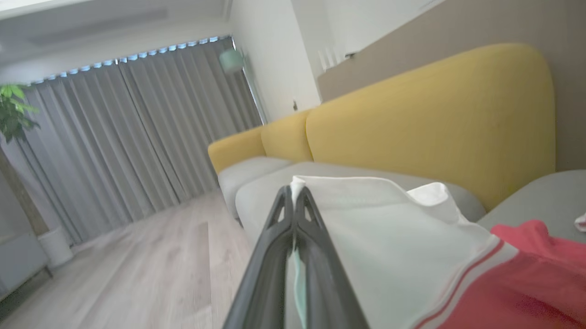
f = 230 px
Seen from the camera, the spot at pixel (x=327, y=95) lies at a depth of 5.6 feet.
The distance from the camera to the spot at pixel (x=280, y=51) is 6.9 feet.
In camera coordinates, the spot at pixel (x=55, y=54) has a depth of 8.3 feet.
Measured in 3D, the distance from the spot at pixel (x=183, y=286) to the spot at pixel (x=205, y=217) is 3.4 feet.
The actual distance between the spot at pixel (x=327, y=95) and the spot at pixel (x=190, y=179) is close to 7.8 feet.
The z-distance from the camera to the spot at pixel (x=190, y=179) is 10.5 feet.
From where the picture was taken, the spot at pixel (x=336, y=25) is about 5.6 feet away.
